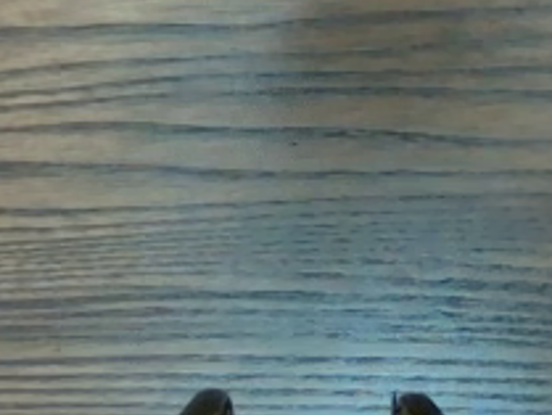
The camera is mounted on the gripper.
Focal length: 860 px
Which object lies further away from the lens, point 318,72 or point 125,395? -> Point 125,395 sits farther back.
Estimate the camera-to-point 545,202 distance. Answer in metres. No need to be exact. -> That's 0.18 metres.
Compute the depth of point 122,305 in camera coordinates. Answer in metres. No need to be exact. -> Roughly 0.20 metres.
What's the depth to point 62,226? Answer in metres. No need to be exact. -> Its depth is about 0.20 metres.
